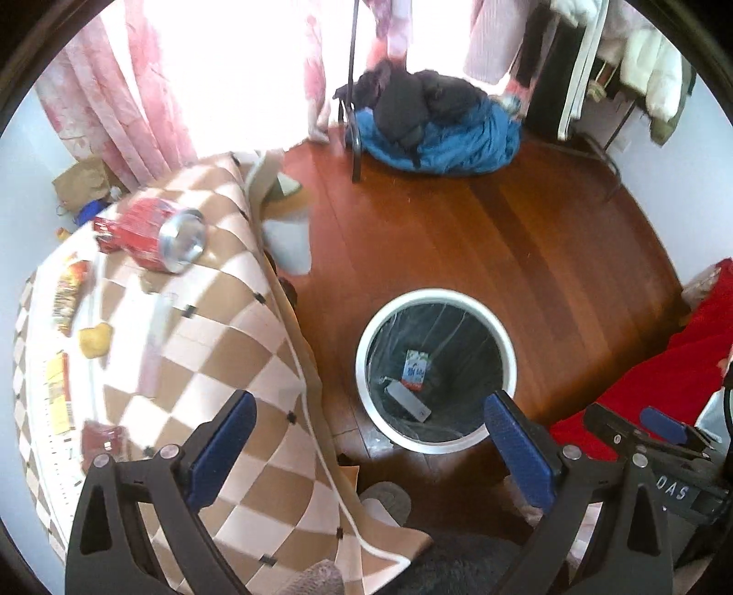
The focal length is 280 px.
(1) Which is the more faraway one, the surface at (254, 386) or the surface at (243, 109)?
Solution: The surface at (243, 109)
(2) Has the surface at (484, 159) got more than 500 millimeters of space between it and the camera?
Solution: Yep
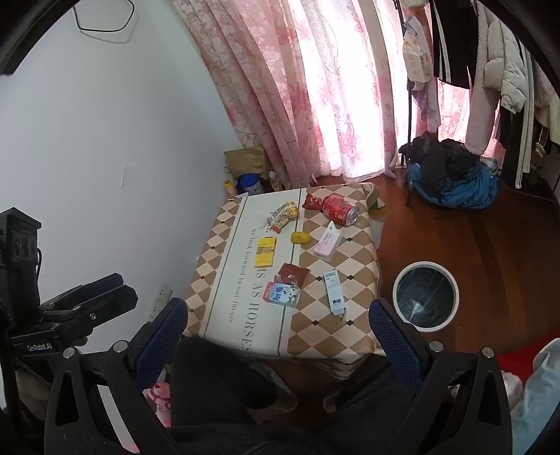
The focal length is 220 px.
(3) Which is the more faraway one, the surface at (121, 350) or the surface at (278, 142)?
Solution: The surface at (278, 142)
(4) Has the surface at (270, 165) got more than 2300 millimeters of space between it and the camera?
Solution: Nope
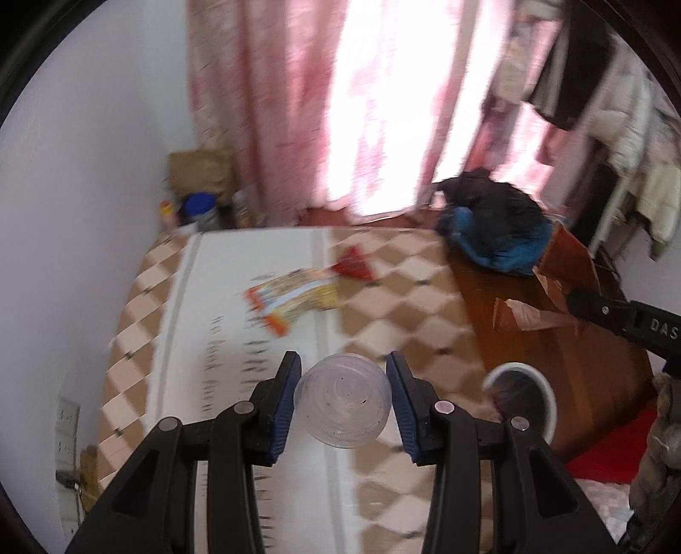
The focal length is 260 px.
(5) Which is the more faraway one, the surface at (301, 232) or the surface at (464, 331)?
Solution: The surface at (301, 232)
(6) Has the surface at (406, 213) got more than 500 millimeters of space between it and the camera?
Solution: Yep
